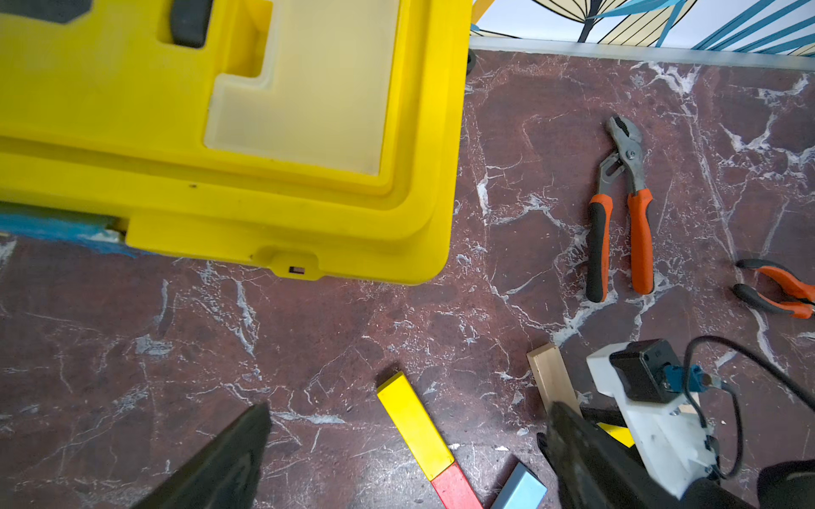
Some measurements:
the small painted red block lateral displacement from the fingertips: 4 centimeters to the right
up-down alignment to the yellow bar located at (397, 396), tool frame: 14 centimeters down
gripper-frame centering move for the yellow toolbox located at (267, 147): 5 centimeters to the left, 7 centimeters up
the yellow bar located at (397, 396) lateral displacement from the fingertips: 1 centimeter to the left
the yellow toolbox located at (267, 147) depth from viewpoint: 11 centimeters
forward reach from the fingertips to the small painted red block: 8 centimeters
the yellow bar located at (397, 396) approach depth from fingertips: 12 centimeters
